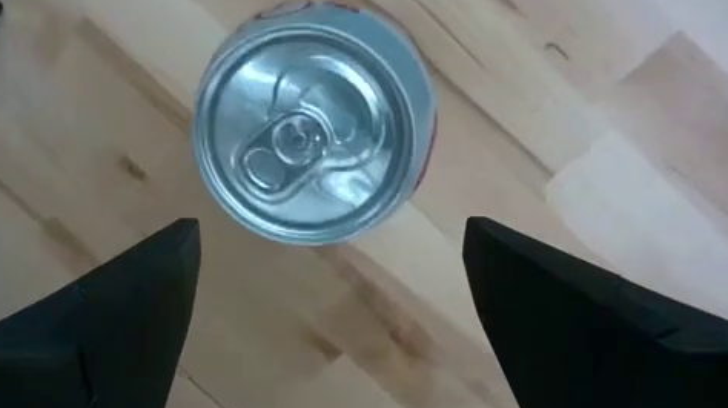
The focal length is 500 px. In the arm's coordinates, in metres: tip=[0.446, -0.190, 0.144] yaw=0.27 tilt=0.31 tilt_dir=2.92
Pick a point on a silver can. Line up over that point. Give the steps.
Silver can: pixel (314, 134)
Spot straight below the gripper: (355, 222)
Gap right in the image ~ -0.011 m
Gap up in the image ~ 0.022 m
Image right, in the arm's axes = (cos(yaw), sin(yaw)) = (cos(0.27), sin(0.27)) = (0.964, 0.267)
Image up, in the arm's axes = (-sin(yaw), cos(yaw)) = (-0.267, 0.964)
Move = gap right * image right + gap up * image up = -0.011 * (0.964, 0.267) + 0.022 * (-0.267, 0.964) = (-0.016, 0.018) m
Target = tip + move = (0.446, -0.190) + (-0.016, 0.018) = (0.430, -0.172) m
Length of the move = sqrt((-0.016)**2 + 0.018**2) = 0.024 m
Lined up to begin with (within 0.02 m)? 0.024 >= 0.02, so no
